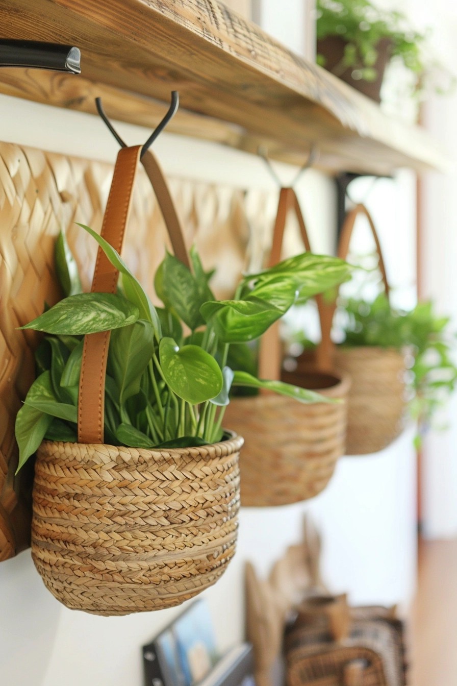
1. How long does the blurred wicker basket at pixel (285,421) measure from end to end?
35.9 cm
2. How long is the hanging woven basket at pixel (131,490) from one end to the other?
39.1 cm
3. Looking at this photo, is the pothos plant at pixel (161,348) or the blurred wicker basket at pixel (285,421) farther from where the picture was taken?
the blurred wicker basket
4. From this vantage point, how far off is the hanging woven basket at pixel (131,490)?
87.8 cm
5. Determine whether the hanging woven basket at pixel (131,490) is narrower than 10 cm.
no
